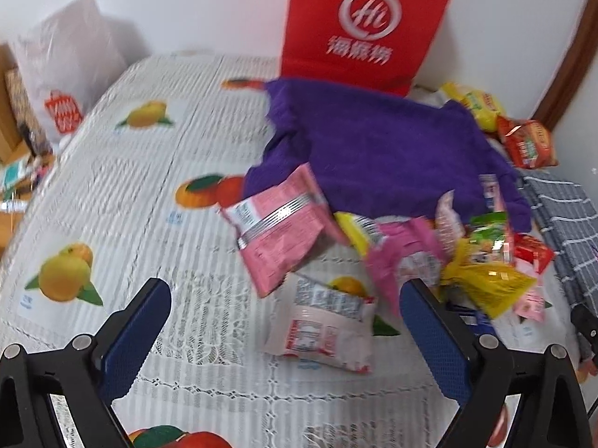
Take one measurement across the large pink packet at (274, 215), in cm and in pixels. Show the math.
Physical size ≈ 6.3 cm
Edge pixels: (261, 191), (300, 262)
Size in the image = sqrt((300 - 261)^2 + (262 - 191)^2) = 81 px
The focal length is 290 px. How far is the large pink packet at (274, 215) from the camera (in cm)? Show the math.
Distance from the camera = focal length * physical size / size in the image = 290 * 6.3 / 81 = 22.6 cm
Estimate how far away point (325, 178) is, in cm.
26.0
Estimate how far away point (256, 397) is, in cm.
16.5
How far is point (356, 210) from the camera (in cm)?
27.2
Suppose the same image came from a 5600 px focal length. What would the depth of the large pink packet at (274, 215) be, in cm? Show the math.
Distance from the camera = focal length * physical size / size in the image = 5600 * 6.3 / 81 = 435.6 cm
